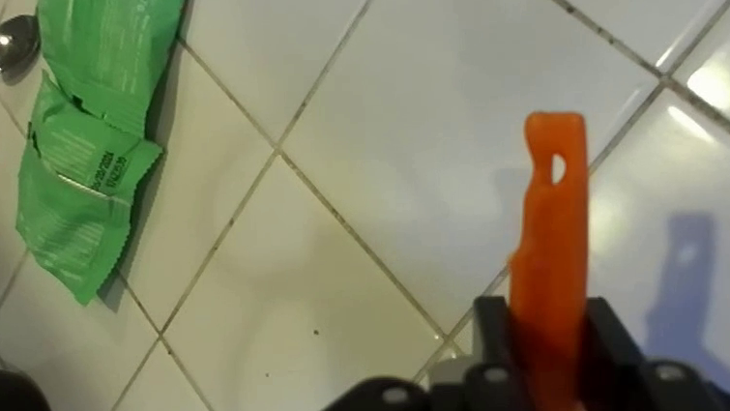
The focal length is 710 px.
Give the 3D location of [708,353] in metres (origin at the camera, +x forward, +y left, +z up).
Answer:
(0.200, -0.101, -0.043)

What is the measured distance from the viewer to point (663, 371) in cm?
12.3

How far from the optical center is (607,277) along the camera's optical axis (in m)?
0.219

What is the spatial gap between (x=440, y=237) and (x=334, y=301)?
0.056 metres

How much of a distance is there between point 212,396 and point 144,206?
0.101 meters

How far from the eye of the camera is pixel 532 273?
0.152m

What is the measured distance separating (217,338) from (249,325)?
22 millimetres

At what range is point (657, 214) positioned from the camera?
8.32 inches

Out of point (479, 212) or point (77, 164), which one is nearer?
point (479, 212)

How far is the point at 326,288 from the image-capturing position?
0.288 meters

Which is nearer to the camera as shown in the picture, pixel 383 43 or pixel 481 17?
pixel 481 17

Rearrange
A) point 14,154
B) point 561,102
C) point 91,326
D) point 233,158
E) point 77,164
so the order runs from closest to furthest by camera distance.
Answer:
1. point 561,102
2. point 233,158
3. point 77,164
4. point 91,326
5. point 14,154

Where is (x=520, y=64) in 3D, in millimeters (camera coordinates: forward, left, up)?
(242, -53, 48)

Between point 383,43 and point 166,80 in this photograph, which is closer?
point 383,43

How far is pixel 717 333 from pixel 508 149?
9.0 centimetres

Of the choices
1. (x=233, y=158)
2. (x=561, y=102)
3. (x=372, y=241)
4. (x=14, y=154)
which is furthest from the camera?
(x=14, y=154)

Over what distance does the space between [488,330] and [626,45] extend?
119 millimetres

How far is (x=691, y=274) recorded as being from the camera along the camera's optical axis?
0.204 metres

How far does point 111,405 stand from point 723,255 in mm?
300

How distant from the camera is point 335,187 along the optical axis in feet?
0.942

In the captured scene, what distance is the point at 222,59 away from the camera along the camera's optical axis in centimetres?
33.0

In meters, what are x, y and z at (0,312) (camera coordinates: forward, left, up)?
(0.432, 0.214, -0.064)

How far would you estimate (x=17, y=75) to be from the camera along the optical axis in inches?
16.61
